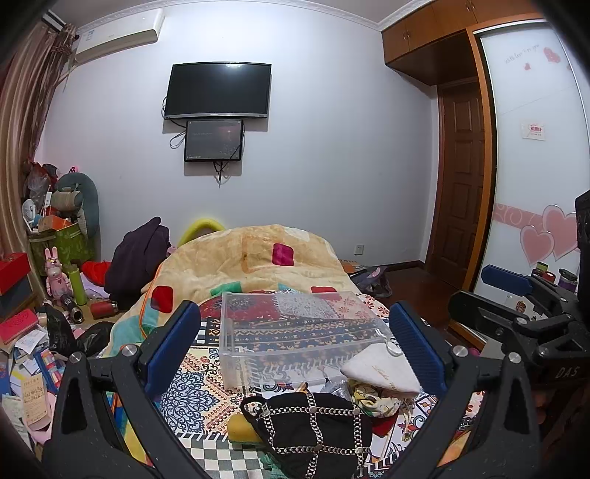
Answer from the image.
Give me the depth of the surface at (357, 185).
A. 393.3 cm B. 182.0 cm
B
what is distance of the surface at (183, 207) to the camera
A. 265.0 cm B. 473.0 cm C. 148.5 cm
C
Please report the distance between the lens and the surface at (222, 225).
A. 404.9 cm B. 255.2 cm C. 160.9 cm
C
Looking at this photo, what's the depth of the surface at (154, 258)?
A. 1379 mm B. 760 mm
B
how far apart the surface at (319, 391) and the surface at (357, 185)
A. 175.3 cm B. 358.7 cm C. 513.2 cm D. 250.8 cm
A
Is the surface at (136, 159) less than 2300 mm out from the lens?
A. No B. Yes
B
